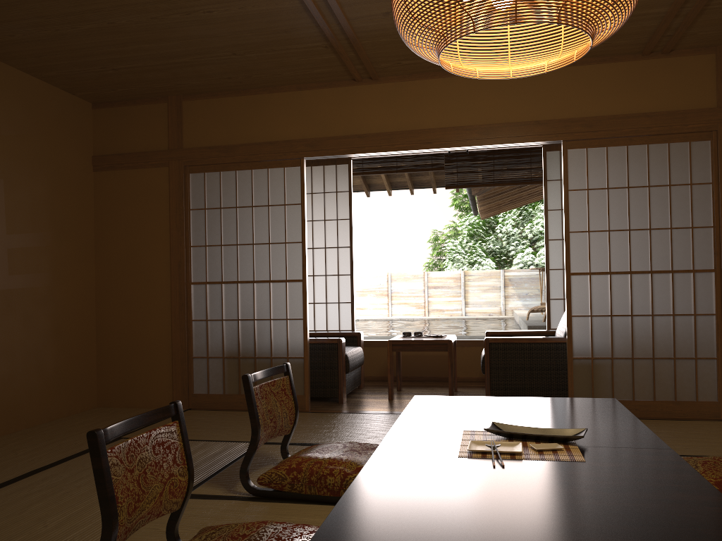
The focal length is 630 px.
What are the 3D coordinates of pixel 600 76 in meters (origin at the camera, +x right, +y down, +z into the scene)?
(1.66, -1.43, 4.34)

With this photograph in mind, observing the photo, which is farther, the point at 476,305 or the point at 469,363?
the point at 476,305

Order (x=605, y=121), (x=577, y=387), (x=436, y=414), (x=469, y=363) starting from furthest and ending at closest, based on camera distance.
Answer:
(x=577, y=387) → (x=469, y=363) → (x=605, y=121) → (x=436, y=414)

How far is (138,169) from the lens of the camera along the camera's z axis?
5.06 m

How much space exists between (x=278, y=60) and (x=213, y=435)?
8.36 ft

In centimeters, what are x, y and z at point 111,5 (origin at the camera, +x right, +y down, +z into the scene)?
(-137, -152, 342)

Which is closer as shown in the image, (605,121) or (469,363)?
(605,121)

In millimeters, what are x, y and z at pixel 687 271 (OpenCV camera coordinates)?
(2207, -77, 4231)

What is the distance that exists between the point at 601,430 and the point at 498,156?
4.21m

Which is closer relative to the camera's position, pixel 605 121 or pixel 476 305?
pixel 605 121

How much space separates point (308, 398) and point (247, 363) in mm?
3296

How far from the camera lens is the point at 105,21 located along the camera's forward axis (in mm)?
3615

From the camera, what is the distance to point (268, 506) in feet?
8.77

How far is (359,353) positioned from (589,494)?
12.9 ft

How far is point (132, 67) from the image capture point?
4361 millimetres

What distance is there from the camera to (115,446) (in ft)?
5.89

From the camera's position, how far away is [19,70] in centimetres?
436

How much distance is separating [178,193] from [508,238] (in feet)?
42.5

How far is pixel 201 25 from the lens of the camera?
12.1 feet

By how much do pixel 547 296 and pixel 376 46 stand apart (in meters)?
3.07

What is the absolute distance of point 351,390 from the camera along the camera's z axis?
538 centimetres

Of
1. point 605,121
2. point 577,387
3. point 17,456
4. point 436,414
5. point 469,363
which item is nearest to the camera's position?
point 436,414

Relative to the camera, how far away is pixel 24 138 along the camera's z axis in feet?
14.4
